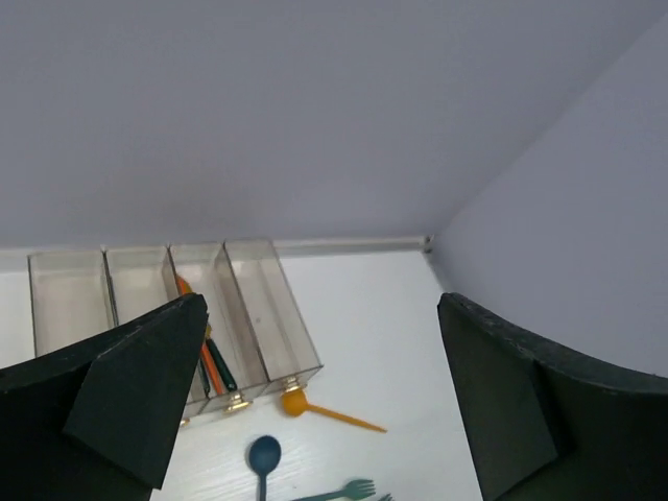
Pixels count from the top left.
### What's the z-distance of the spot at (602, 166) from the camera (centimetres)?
64.2 cm

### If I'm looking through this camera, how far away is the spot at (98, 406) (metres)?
0.084 m

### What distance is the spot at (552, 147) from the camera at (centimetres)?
70.6 cm

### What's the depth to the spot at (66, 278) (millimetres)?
523 mm

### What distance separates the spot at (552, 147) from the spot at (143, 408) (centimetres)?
77.3 cm

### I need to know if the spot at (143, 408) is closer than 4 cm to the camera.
nope

